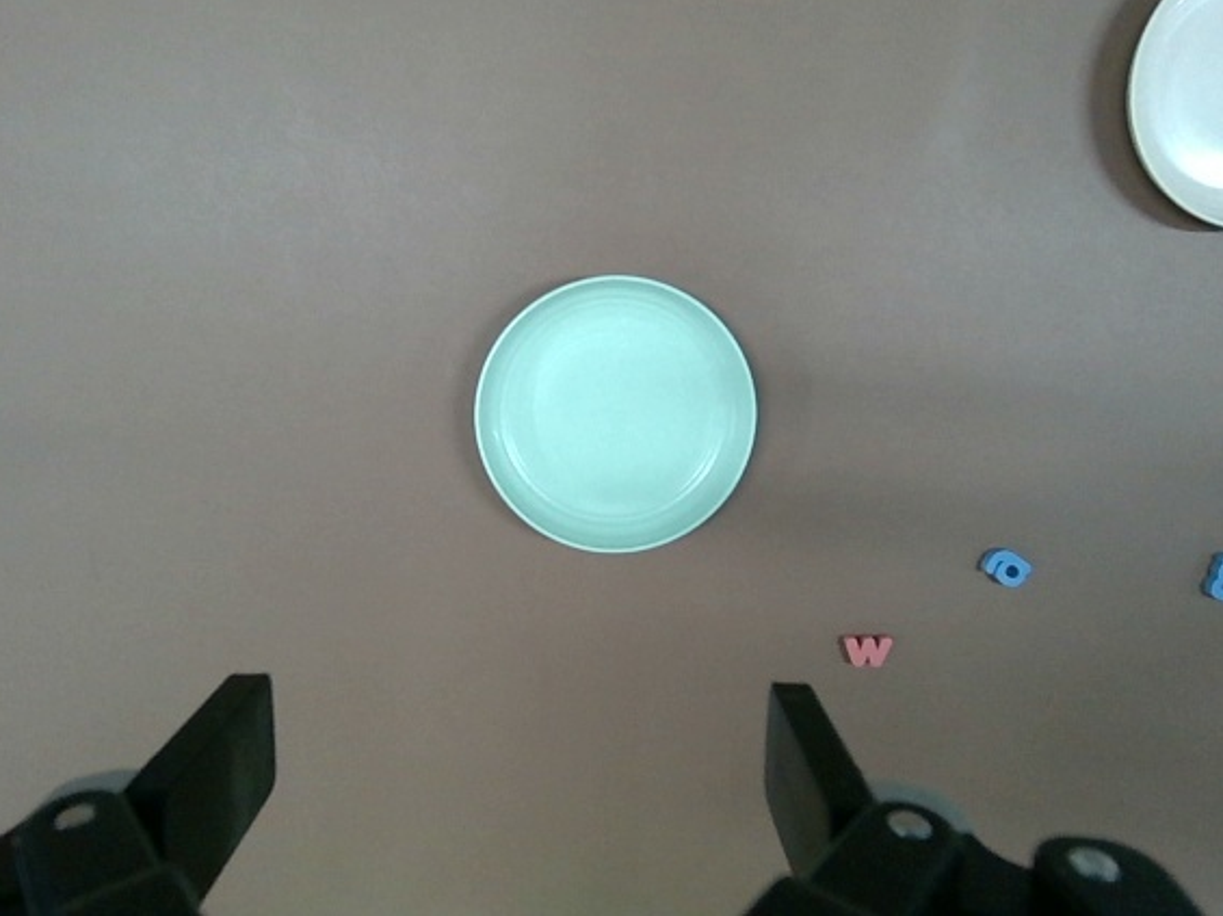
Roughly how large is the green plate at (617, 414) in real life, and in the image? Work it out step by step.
Real span ≈ 20.2 cm
Edge pixels: (516, 514), (715, 315)
Apparent span = √((715 - 516)² + (514 - 315)²) = 281 px
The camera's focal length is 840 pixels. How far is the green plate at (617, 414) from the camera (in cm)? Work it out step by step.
Distance from the camera = focal length × real span / apparent span = 840 × 20.2 / 281 = 60.4 cm
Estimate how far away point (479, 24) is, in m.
0.576
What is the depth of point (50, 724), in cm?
64.8
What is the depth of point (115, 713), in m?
0.648
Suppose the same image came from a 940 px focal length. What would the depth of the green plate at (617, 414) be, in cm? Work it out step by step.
Distance from the camera = focal length × real span / apparent span = 940 × 20.2 / 281 = 67.6 cm
